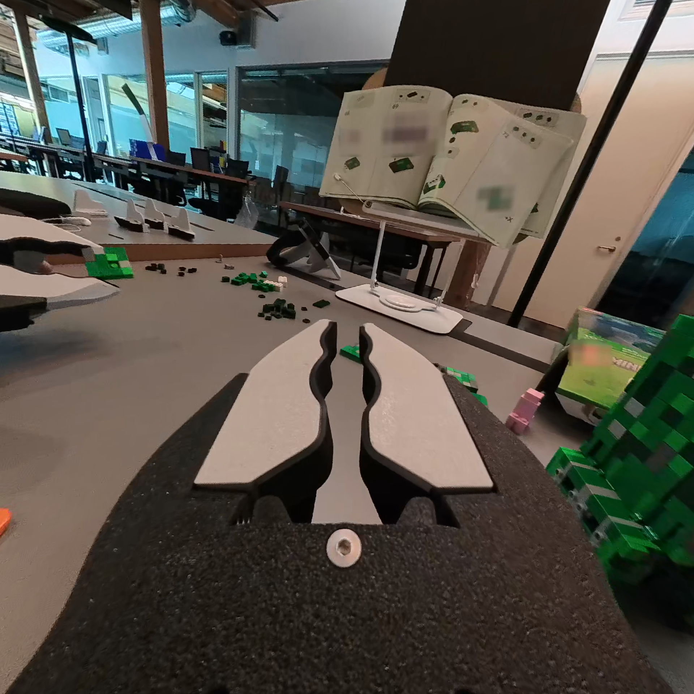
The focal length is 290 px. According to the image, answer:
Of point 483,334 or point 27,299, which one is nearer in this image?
point 27,299

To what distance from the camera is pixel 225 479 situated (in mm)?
64

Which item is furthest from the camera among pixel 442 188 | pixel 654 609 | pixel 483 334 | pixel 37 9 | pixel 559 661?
pixel 37 9

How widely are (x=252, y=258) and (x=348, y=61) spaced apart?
15.092 ft

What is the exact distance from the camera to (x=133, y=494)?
61 millimetres

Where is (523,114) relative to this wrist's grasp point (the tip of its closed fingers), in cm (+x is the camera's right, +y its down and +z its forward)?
(26.1, -33.5, 28.8)

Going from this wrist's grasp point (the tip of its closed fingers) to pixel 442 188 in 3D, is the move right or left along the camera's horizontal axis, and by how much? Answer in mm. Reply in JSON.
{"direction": "right", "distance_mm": 139}

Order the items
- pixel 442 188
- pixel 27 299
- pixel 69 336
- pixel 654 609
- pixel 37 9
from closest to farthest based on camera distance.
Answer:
pixel 654 609 < pixel 27 299 < pixel 69 336 < pixel 442 188 < pixel 37 9

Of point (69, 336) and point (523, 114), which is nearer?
point (69, 336)

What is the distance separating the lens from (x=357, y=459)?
21.3cm

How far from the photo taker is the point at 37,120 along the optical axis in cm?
495.2

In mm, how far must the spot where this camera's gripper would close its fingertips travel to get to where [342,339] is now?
251

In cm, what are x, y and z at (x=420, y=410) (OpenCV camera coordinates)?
(2.1, 1.8, 8.1)

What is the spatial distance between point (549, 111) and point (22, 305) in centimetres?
65.4

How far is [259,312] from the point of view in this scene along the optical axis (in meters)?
0.413

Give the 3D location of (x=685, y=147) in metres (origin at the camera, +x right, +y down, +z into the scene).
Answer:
(2.874, -1.694, 2.469)

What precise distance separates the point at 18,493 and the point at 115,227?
63.1cm

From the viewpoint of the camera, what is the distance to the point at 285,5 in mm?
4009

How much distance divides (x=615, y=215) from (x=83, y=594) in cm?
404.5

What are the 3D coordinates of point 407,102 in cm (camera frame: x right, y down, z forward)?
(9.6, -38.7, 46.0)

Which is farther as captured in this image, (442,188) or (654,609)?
(442,188)

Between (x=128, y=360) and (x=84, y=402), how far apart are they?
0.060m

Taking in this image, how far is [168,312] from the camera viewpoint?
1.204 feet

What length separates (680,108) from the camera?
2.438m

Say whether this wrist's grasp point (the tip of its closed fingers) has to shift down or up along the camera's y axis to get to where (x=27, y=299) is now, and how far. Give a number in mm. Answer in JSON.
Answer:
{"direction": "up", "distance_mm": 26}

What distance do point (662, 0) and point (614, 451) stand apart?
1.679 metres

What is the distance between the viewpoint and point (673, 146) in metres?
2.511
